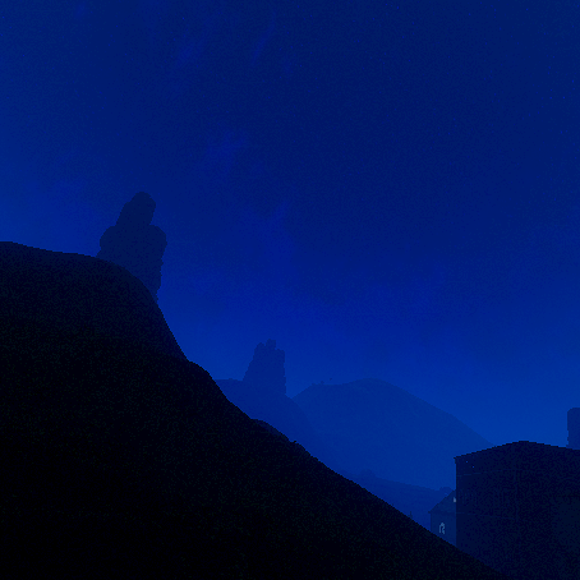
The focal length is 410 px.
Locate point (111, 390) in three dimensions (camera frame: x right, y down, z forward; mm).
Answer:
(-9235, 5162, 21262)

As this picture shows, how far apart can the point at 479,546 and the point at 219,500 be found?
36.0 m

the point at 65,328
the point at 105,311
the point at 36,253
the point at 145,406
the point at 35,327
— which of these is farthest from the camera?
the point at 36,253

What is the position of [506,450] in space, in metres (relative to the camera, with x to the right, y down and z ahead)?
(20.49, 15.14, 39.57)

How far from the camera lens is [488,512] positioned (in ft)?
137

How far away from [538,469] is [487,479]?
663 cm

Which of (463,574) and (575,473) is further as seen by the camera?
(575,473)

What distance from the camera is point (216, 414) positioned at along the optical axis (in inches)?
1084

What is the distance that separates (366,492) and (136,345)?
1961 centimetres

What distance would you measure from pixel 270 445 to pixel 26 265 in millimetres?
26061

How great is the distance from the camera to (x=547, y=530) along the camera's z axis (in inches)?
1408

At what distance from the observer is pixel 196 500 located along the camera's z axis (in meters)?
18.3

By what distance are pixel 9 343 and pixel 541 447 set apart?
43.1 metres

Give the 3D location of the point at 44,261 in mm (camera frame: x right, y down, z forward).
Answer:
(-23889, -2823, 39334)

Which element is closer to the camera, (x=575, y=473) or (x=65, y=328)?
(x=65, y=328)

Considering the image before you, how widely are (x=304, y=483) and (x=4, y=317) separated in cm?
2103

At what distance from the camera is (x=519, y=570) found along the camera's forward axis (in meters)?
34.9

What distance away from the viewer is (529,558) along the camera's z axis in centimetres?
3493

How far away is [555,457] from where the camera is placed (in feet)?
125

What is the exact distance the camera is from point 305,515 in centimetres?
2302

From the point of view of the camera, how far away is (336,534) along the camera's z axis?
827 inches

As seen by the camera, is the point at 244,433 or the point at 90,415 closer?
the point at 90,415

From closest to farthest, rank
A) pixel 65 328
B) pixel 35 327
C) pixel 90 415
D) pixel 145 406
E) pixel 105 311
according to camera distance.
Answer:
1. pixel 90 415
2. pixel 145 406
3. pixel 35 327
4. pixel 65 328
5. pixel 105 311
